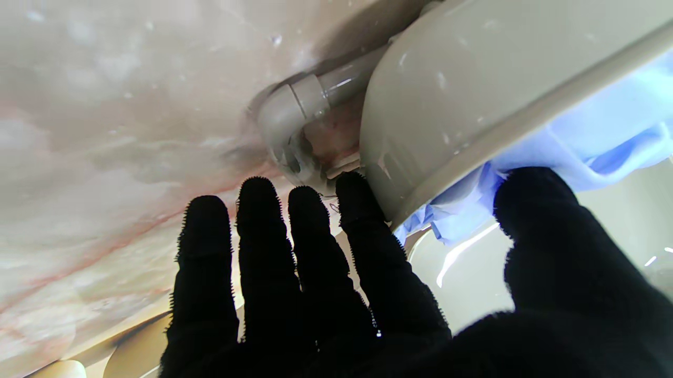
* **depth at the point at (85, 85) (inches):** 3
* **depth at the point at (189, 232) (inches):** 4
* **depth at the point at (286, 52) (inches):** 4
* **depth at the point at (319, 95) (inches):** 4
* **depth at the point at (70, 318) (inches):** 9
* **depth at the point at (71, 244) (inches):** 6
